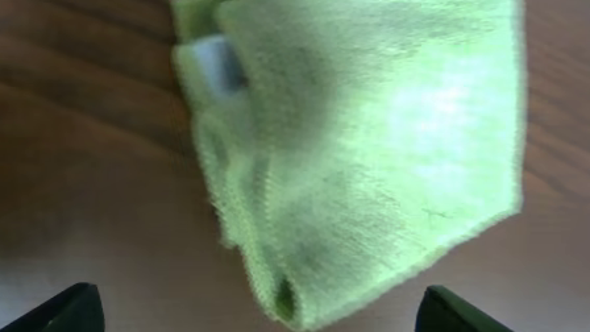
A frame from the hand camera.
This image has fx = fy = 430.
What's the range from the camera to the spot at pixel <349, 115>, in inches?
5.3 inches

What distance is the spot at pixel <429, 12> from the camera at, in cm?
15.2 centimeters

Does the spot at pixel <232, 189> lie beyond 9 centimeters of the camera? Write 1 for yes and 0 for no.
1

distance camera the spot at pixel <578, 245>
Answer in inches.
12.7 inches

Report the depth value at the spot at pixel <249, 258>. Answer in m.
0.149 meters

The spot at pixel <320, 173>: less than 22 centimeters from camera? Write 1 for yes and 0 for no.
1

